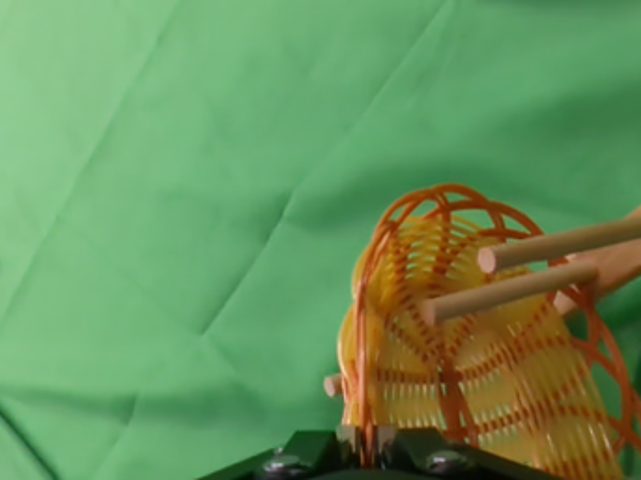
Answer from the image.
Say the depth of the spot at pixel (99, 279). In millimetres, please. approx. 666mm
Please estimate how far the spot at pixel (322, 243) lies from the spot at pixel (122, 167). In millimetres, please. approx. 207mm
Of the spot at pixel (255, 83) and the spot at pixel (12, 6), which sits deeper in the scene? the spot at pixel (12, 6)
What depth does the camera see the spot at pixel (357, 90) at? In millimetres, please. approx. 487mm
